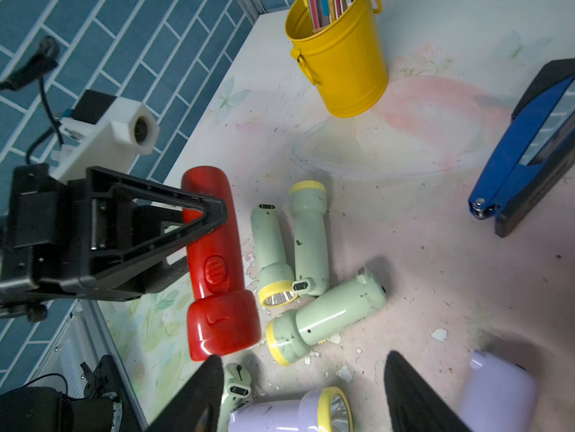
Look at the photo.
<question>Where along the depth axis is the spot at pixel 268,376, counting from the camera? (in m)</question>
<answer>0.272 meters</answer>
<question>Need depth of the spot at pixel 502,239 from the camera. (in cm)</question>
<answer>20.4 centimeters</answer>
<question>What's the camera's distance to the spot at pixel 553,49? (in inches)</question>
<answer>9.3 inches</answer>
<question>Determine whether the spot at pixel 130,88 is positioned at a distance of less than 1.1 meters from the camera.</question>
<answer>yes</answer>
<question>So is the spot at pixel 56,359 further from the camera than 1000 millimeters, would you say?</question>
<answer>no</answer>
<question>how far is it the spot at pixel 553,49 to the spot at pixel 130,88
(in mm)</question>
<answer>657 millimeters</answer>
